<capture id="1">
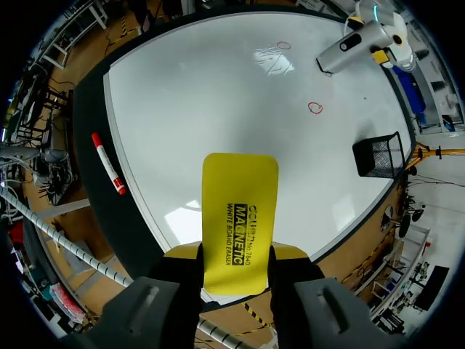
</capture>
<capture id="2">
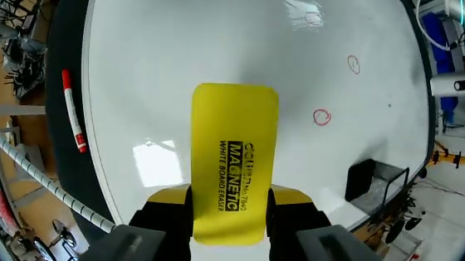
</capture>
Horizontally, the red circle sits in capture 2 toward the right.
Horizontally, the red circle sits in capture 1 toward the right.
